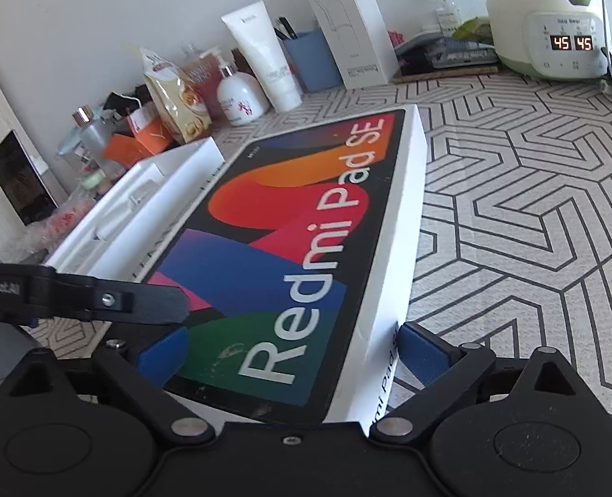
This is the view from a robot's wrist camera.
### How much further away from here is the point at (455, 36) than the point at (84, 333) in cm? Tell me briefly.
Looks like 13.9 cm.

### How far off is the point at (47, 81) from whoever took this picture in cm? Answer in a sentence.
The camera is 74.4 cm from the point at (47, 81).

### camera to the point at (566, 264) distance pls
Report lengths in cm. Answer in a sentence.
The depth is 14.8 cm.

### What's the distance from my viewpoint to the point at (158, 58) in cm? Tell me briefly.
Around 47.9 cm.

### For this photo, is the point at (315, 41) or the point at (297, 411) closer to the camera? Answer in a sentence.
The point at (297, 411) is closer to the camera.

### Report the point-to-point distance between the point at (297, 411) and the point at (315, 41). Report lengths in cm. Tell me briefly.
Close to 53.3 cm.

